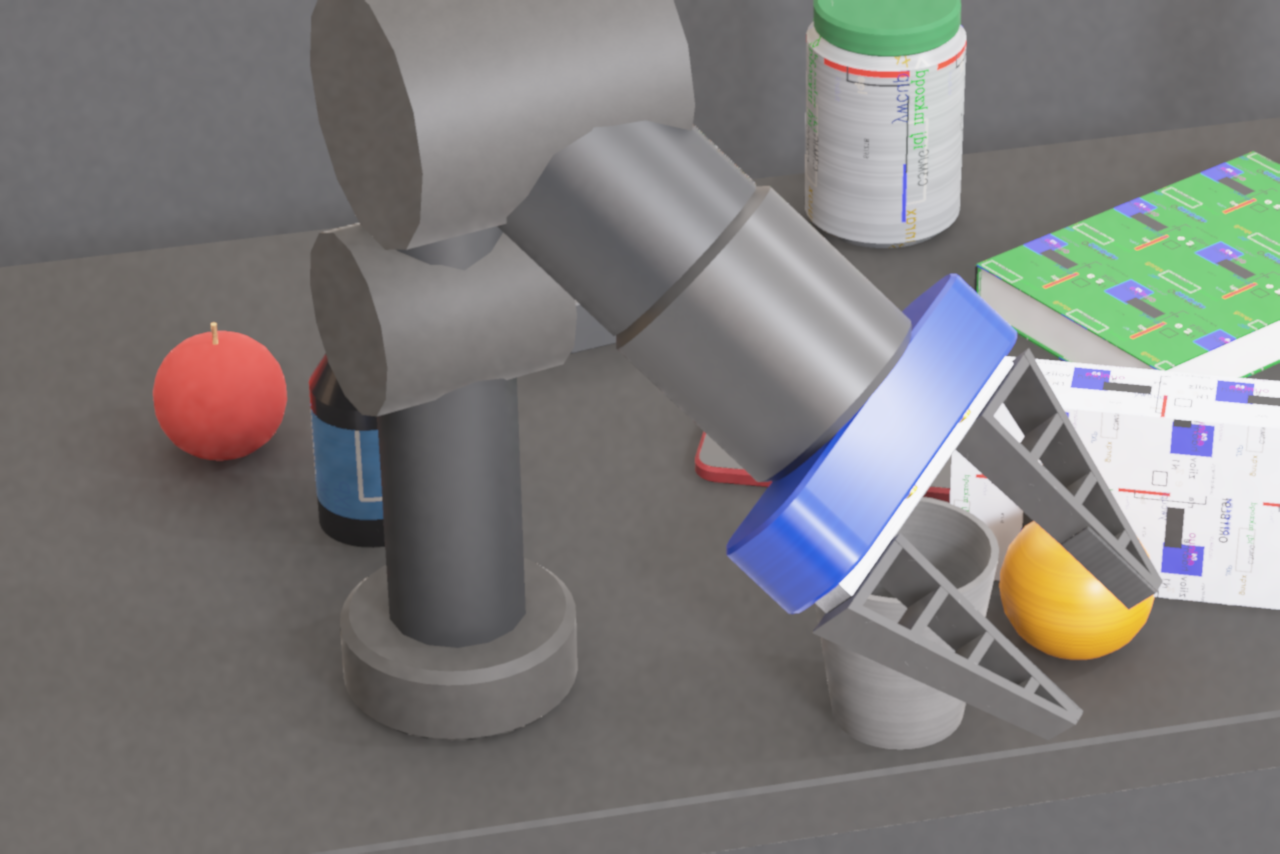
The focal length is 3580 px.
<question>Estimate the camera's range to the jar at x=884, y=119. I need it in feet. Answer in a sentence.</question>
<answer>Seen from the camera, the jar at x=884, y=119 lies at a depth of 6 ft.</answer>
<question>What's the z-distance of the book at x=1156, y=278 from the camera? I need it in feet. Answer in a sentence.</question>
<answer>From the look of it, the book at x=1156, y=278 is 6 ft from the camera.</answer>
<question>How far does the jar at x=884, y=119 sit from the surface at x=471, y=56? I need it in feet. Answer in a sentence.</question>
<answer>Measured point to point, the surface at x=471, y=56 and the jar at x=884, y=119 are 3 ft apart.</answer>
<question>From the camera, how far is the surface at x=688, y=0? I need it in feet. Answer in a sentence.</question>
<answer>The photo places the surface at x=688, y=0 at a depth of 7 ft.</answer>
